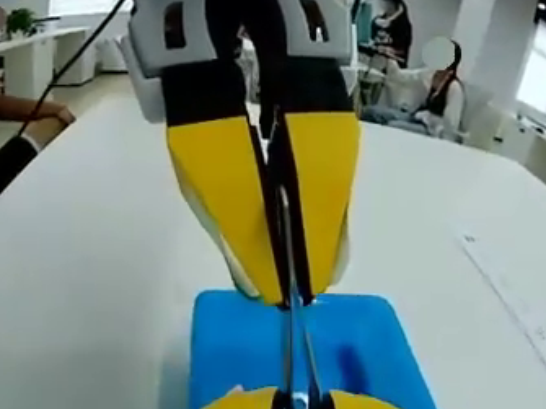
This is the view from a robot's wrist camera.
Give an estimate of the distance between the spot at pixel x=98, y=67 and the spot at pixel x=541, y=269.
[A] 16.028 m
[B] 10.748 m
[C] 7.208 m
[D] 4.833 m
-> [D]
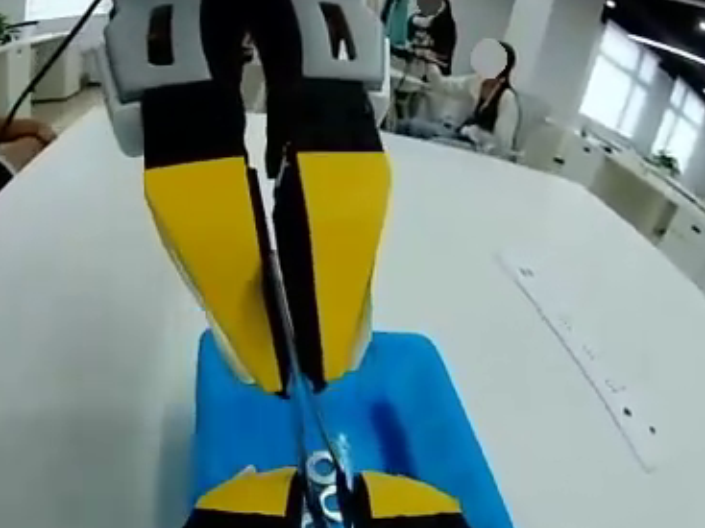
Give an estimate of the distance between the spot at pixel x=613, y=187 and the spot at pixel x=158, y=335.
[A] 2.062 m
[B] 3.129 m
-> [B]
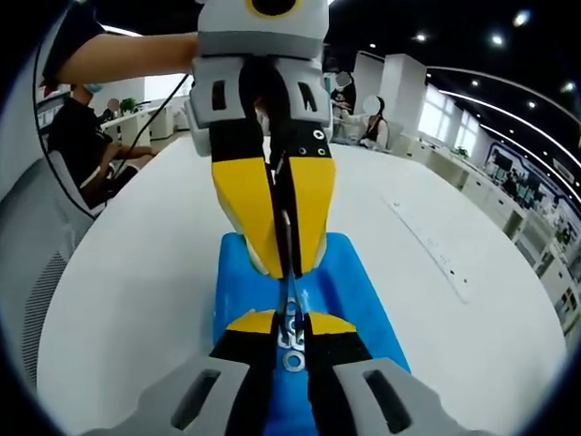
Give an estimate of the distance between the spot at pixel x=324, y=95 and the spot at pixel x=240, y=374.
[A] 0.135 m
[B] 0.260 m
-> [A]
